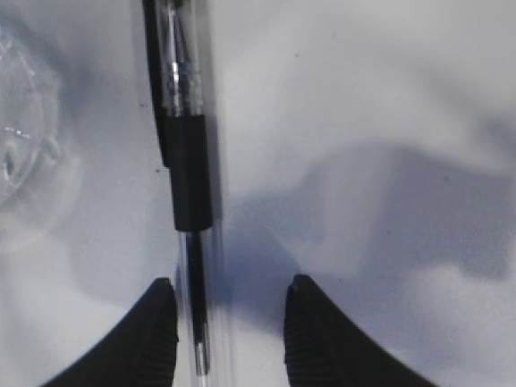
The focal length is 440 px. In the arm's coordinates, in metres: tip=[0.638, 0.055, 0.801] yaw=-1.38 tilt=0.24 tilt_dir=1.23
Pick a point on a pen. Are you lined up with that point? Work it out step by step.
Pen: pixel (169, 18)
Spot straight below the gripper: (230, 281)
Error right in the image ≈ -0.015 m
Error up in the image ≈ 0.069 m
Image right, in the arm's axes = (cos(yaw), sin(yaw)) = (cos(-1.38), sin(-1.38)) = (0.190, -0.982)
Image up, in the arm's axes = (-sin(yaw), cos(yaw)) = (0.982, 0.190)
Move = error right * image right + error up * image up = -0.015 * (0.190, -0.982) + 0.069 * (0.982, 0.190) = (0.065, 0.028) m
Goal = tip + move = (0.638, 0.055) + (0.065, 0.028) = (0.703, 0.083) m
Distance to move = sqrt(0.065^2 + 0.028^2) = 0.071 m
Lined up (within 0.02 m)? 0.071 >= 0.02, so no
